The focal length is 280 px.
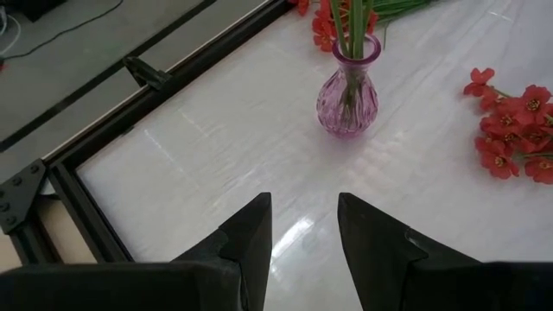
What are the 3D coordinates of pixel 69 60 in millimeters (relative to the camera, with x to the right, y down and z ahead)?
(-1209, -566, 1594)

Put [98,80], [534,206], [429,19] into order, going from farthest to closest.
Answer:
[98,80]
[429,19]
[534,206]

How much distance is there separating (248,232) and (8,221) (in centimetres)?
34.1

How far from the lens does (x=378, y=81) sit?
0.335 metres

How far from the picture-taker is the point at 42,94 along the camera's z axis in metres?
1.500

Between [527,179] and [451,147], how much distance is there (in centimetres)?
7.1

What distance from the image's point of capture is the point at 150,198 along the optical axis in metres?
0.297

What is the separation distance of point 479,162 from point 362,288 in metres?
0.265

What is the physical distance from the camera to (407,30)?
1.207ft

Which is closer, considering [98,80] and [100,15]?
[98,80]

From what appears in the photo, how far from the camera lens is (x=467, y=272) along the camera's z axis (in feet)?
0.140

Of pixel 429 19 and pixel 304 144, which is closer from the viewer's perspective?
pixel 304 144

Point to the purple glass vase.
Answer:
[349, 86]

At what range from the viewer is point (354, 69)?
0.223m

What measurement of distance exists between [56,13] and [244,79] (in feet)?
7.171

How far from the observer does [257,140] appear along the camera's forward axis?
0.315m

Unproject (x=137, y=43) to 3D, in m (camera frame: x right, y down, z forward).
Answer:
(-0.813, -0.658, 1.594)

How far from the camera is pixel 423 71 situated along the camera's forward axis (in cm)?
33.6
